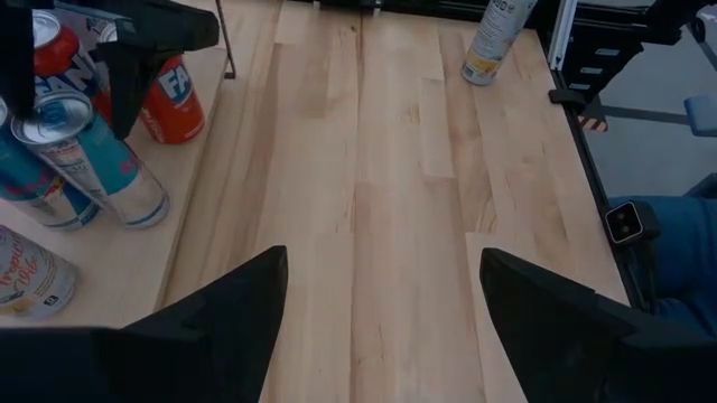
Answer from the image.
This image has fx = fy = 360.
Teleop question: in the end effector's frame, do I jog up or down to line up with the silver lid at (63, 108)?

up

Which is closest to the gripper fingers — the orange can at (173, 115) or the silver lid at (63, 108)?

silver lid

